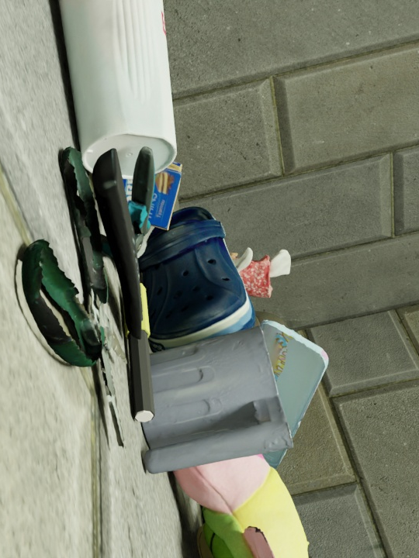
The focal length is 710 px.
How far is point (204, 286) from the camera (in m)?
0.65
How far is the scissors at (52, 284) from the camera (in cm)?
38.7
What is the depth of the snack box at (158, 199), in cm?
70.8
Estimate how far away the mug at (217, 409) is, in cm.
54.1
